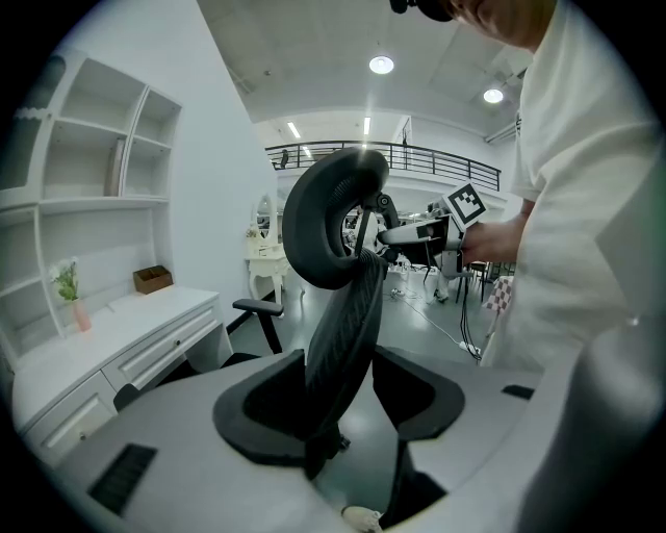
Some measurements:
### Find the distance between the point at <305, 230> and the camera. Report lengths in inches.
about 5.0 inches

### Give the depth of the point at <291, 327> relative to the camera. Report lengths in inches.
about 69.4 inches

### So which is further, the point at <218, 305> or the point at <324, 275>?
the point at <218, 305>

### Which is closer to the camera if you compare the point at <221, 344> and the point at <391, 149>?
the point at <221, 344>

